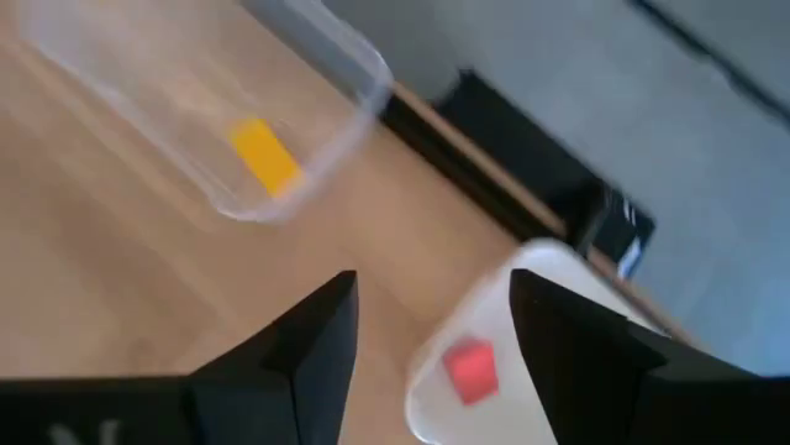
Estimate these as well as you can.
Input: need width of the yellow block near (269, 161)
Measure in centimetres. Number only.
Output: 3
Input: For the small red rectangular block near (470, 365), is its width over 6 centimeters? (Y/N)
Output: N
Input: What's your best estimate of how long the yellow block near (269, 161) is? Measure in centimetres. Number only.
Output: 6
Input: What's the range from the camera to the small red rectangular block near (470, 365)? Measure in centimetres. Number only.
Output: 30
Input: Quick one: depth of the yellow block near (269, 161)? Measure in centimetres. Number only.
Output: 30
